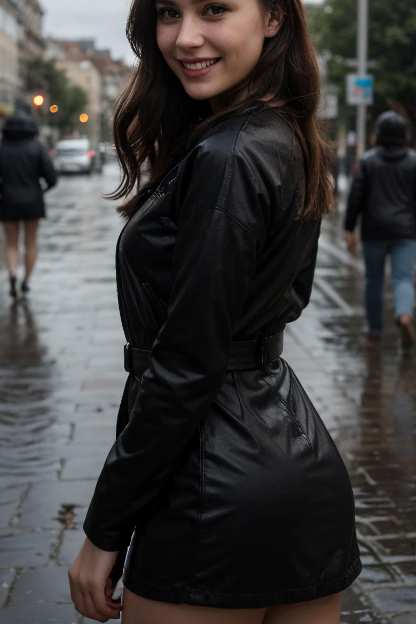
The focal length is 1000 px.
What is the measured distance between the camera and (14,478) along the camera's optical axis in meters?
4.72

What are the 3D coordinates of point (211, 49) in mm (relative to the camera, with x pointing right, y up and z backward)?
(5, 457, -1721)

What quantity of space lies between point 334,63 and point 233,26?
1630 inches

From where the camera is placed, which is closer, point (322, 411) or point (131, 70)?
point (131, 70)

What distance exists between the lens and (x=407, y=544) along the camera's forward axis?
3.89 meters

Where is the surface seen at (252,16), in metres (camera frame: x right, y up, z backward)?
(0.08, 0.52, -1.73)

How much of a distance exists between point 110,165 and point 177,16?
72213mm

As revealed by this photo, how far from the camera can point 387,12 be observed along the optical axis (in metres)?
37.5

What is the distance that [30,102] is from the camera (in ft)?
227

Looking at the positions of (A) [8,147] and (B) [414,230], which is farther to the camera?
(A) [8,147]

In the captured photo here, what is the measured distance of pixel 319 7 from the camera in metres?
41.8

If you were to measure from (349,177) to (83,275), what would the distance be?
95.8 ft

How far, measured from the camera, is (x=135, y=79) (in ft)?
6.44

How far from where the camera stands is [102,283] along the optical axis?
1162cm

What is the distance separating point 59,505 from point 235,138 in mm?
3031

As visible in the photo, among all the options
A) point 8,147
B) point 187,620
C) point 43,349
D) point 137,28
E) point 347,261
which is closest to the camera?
point 187,620

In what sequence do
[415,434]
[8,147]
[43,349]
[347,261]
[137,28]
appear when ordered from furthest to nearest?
1. [347,261]
2. [8,147]
3. [43,349]
4. [415,434]
5. [137,28]

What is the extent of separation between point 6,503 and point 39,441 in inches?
37.6

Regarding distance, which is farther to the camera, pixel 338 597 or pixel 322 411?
pixel 322 411

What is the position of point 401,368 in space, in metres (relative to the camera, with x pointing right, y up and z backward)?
(1.40, -0.41, -7.17)

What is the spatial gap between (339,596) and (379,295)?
6372mm

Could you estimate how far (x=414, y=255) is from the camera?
8.02 m

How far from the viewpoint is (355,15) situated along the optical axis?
39175mm
